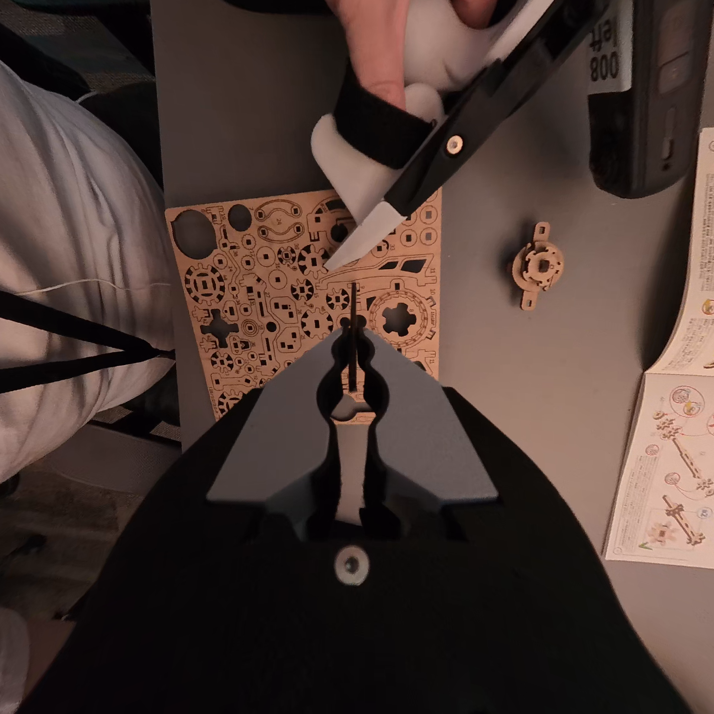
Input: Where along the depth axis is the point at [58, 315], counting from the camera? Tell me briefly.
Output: The camera is 7.9 in from the point at [58, 315].
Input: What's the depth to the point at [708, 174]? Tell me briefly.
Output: I'd say 7.0 in.
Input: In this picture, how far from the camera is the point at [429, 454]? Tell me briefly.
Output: The depth is 2.9 in.
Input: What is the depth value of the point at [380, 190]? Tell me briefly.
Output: It's 6.0 in away.
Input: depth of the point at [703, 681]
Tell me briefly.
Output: Roughly 10.0 in.
